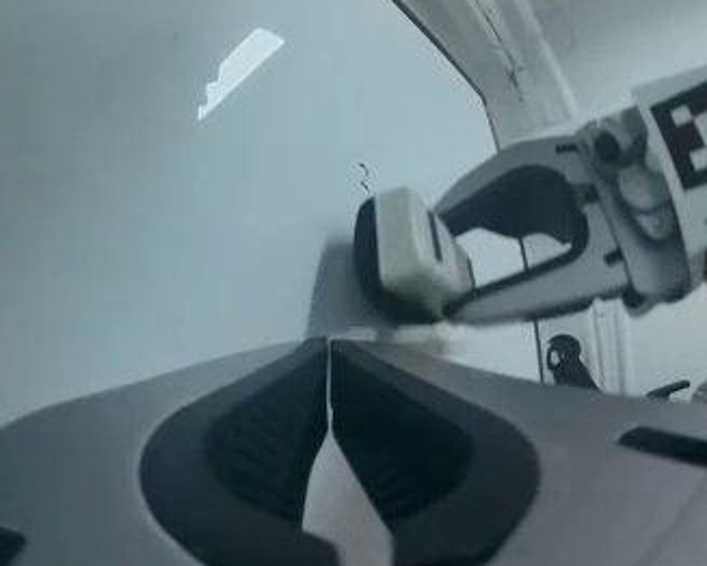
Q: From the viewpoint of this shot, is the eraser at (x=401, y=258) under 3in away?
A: no
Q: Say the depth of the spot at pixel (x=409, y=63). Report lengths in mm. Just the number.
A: 326
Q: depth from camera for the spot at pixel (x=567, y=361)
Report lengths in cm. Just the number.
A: 164.3
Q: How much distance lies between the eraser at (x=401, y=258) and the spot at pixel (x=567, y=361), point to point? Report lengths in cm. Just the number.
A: 191.2
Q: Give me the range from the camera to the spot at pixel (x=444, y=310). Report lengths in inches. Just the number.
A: 7.4
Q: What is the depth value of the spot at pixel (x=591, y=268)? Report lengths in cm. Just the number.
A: 15.4
